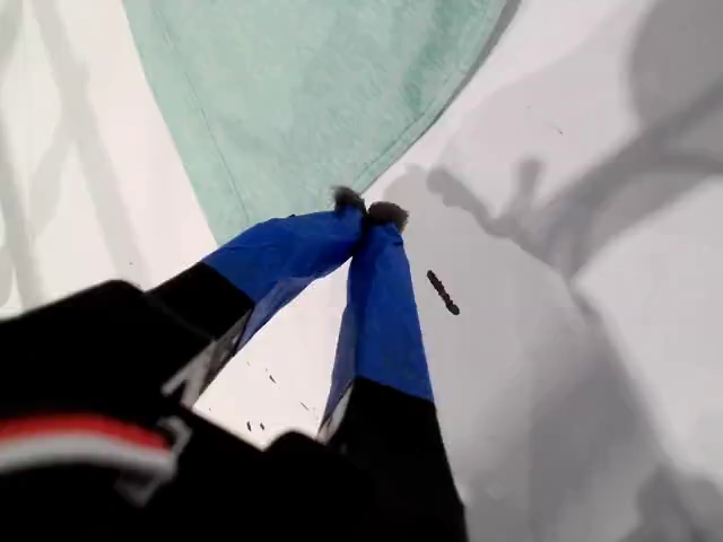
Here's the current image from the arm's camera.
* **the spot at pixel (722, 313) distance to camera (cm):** 15.2
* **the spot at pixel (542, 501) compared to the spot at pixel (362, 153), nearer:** spot at pixel (542, 501)
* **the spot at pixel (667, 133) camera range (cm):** 15.7
